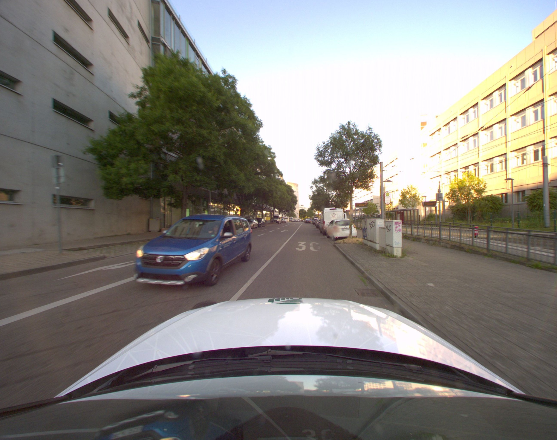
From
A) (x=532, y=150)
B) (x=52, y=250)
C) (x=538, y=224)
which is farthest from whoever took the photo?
(x=532, y=150)

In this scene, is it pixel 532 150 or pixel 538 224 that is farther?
pixel 532 150

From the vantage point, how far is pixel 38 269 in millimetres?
5818

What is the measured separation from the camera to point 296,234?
866 inches

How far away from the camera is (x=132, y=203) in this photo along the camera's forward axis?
15.1 m

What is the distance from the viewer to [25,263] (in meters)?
6.34

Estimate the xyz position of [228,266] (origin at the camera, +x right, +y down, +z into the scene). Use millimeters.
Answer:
(-1476, 1269, 5659)

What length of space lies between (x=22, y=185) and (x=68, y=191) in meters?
1.83

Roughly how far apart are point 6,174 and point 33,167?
95cm

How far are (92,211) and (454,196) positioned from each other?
3507 centimetres

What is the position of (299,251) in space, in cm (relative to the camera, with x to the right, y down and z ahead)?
(88, 162, 1054)

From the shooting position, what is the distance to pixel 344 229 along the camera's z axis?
14398mm

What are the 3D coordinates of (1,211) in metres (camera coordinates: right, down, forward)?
(-10.36, -0.28, 7.69)

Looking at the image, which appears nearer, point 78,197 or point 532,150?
point 78,197

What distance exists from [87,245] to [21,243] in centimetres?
194

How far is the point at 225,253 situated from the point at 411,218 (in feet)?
124

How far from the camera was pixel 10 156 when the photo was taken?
7984mm

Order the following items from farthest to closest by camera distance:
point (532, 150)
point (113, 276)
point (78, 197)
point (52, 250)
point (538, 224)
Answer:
point (532, 150), point (538, 224), point (78, 197), point (52, 250), point (113, 276)

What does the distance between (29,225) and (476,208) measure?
42159mm

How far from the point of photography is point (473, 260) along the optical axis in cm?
712

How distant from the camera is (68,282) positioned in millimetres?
5143

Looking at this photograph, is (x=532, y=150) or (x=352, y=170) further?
(x=532, y=150)

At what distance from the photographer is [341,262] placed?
25.6 ft
